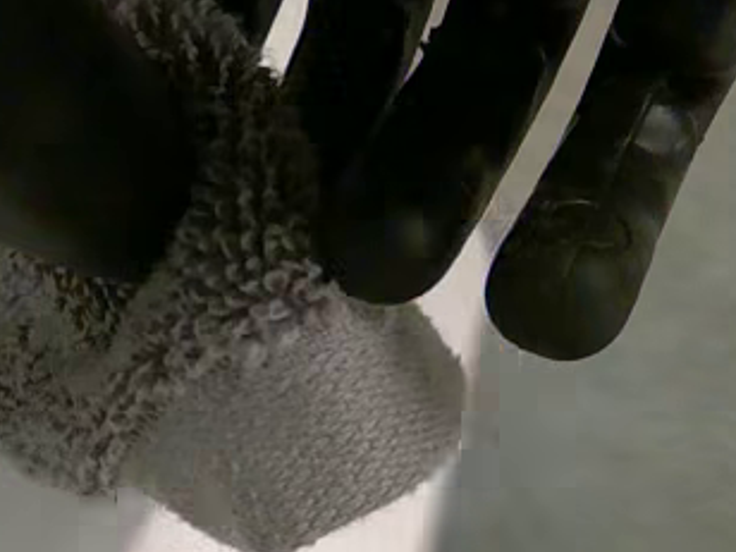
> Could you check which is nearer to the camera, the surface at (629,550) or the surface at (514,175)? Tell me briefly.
the surface at (514,175)
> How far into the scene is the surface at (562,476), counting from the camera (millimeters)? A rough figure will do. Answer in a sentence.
The surface at (562,476) sits about 767 millimetres away.
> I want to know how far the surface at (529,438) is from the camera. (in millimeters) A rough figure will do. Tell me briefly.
Somewhere near 756 millimetres.
